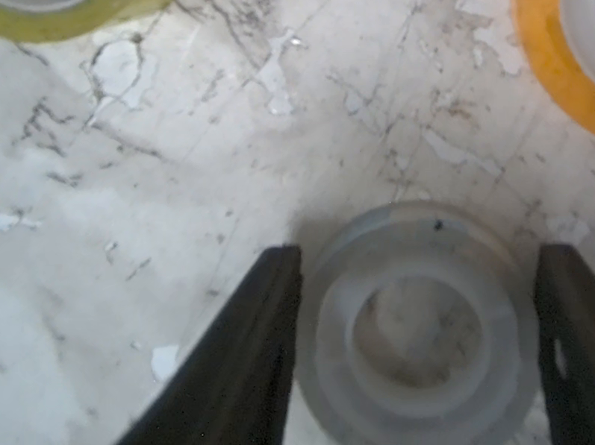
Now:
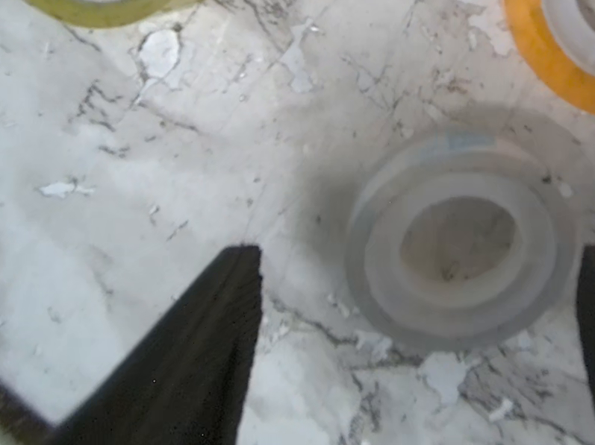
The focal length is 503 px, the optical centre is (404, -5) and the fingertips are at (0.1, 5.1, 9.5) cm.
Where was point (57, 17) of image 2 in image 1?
out of view
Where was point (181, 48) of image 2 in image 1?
[141, 63]
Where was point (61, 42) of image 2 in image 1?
[2, 54]
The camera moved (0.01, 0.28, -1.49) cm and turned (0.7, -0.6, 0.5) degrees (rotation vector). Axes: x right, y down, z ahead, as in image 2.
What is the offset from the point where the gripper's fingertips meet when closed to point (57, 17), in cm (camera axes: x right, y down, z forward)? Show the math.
Same point in image 1: out of view, so can't triangulate
Depth by eye: about 9.6 cm
Right of the camera = (x - centre x) * depth / focal length = (57 - 404) * 9.6 / 503 = -6.6 cm
Down from the camera = (y - centre y) * depth / focal length = (17 - (-5)) * 9.6 / 503 = 0.4 cm
Offset = (right, down, depth) - fingertips = (-6.6, 0.4, 9.6) - (0.1, 5.1, 9.5) = (-6.7, -4.7, 0.1) cm
Is that point where the fingertips would close? no
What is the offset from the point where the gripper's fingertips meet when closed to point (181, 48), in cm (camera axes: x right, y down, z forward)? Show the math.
Same point in image 1: (141, 63)
Lens distortion: small
With the camera's turn undone = (141, 63) rotated by (-0.7, 0.6, -0.5) degrees = (148, 71)
Disparity in x = 148 - 181 = -33 px
Pixels from centre = 148 - 404 = -256 px
Depth = (focal length * move right - pixels from centre * move ahead) / disparity = (503 * 0.01 - (-256) * (-1.49)) / (-33) = (5.03 - 381.44) / (-33) = -376.41 / (-33) = 11.4 cm
Right of the camera = (x - centre x) * depth / focal length = (181 - 404) * 11.4 / 503 = -5.1 cm
Down from the camera = (y - centre y) * depth / focal length = (48 - (-5)) * 11.4 / 503 = 1.2 cm
Offset = (right, down, depth) - fingertips = (-5.1, 1.2, 11.4) - (0.1, 5.1, 9.5) = (-5.2, -3.9, 1.9) cm
Is that point where the fingertips would close? no
